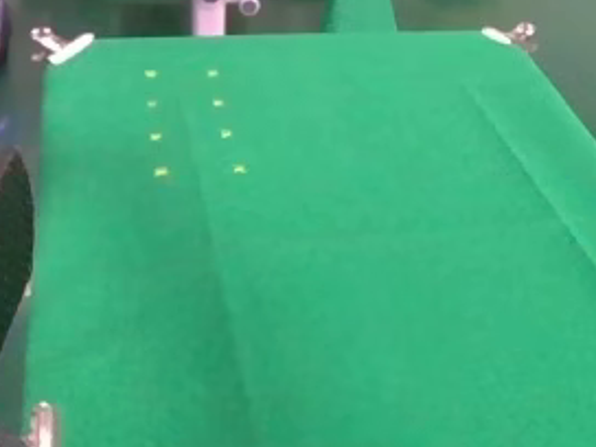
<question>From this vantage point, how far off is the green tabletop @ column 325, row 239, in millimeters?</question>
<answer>826 millimeters</answer>
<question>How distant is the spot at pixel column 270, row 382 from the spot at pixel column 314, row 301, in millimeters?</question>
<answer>91 millimeters</answer>
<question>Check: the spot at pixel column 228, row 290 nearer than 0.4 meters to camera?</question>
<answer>no</answer>
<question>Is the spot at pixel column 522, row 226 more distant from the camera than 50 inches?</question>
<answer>no</answer>
